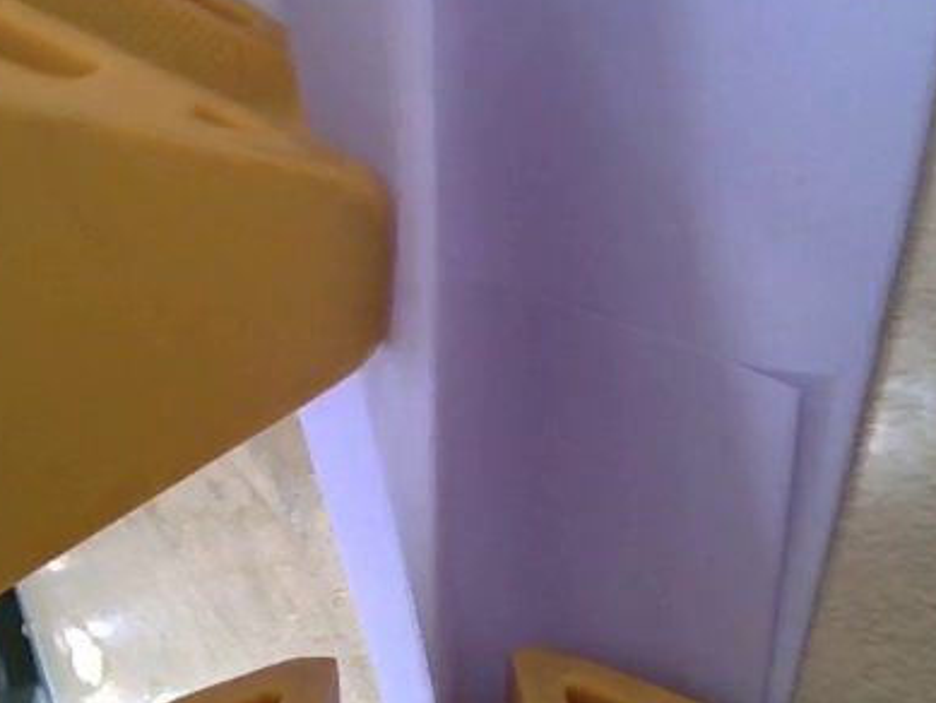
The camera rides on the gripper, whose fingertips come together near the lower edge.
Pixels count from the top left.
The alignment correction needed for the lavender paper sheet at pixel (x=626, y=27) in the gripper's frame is 2 cm right and 6 cm up.
